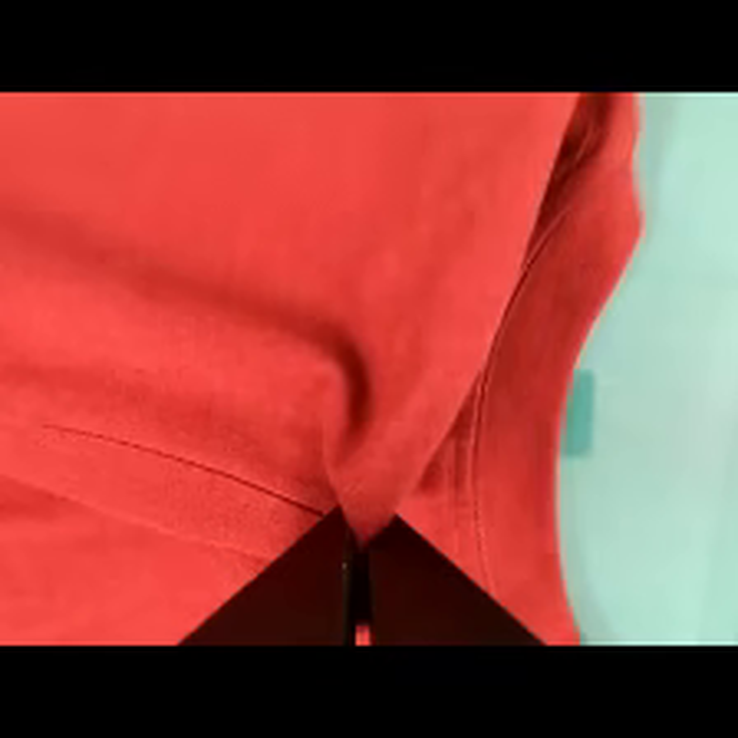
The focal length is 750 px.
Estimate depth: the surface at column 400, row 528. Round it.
15 cm
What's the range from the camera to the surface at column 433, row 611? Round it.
11 cm
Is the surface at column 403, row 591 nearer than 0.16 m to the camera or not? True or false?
True
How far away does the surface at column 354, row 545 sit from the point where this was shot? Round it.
15 cm
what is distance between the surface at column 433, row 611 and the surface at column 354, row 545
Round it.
4 cm
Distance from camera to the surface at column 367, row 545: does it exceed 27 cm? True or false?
False
